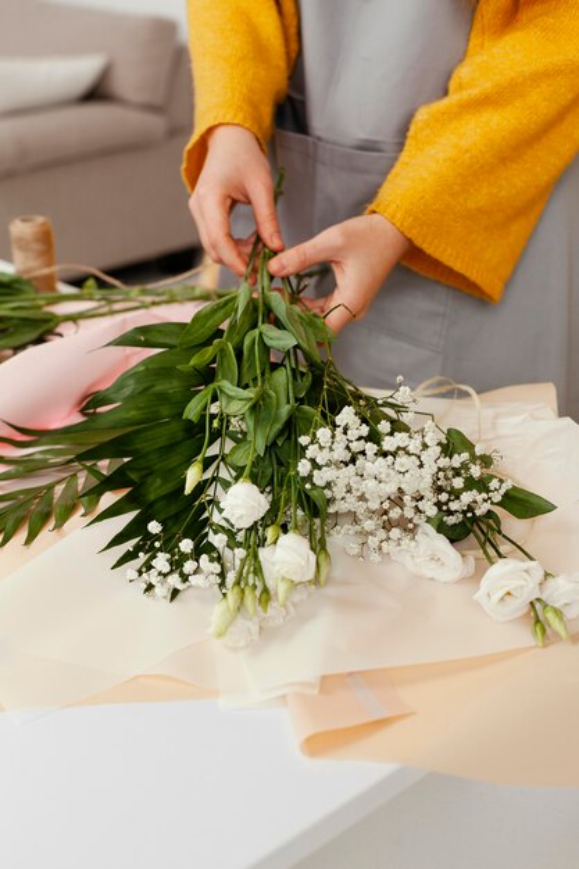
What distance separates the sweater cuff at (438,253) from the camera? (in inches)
57.5 inches
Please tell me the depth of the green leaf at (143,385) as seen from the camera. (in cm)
120.0 centimetres
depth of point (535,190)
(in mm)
1494 millimetres
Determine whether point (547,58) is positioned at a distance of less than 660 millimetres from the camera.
no
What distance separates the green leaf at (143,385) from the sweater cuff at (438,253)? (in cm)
39.0 centimetres
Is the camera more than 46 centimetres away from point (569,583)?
yes
